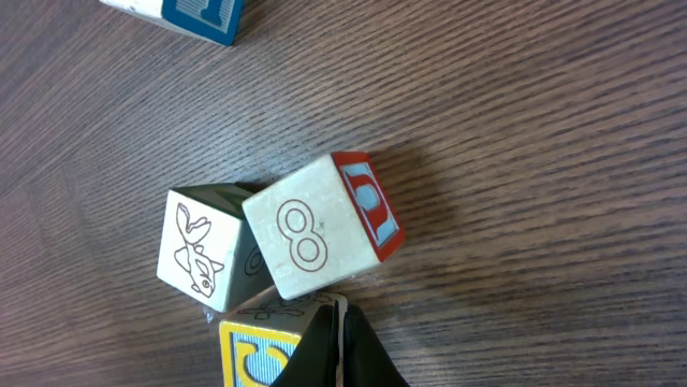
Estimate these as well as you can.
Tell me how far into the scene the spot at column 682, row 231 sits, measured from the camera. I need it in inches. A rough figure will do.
3 in
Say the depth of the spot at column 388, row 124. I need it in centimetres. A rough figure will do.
11 cm
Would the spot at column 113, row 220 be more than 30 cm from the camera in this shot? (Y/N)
N
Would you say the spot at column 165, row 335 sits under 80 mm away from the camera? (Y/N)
N
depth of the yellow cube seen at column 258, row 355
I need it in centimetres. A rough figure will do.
10 cm
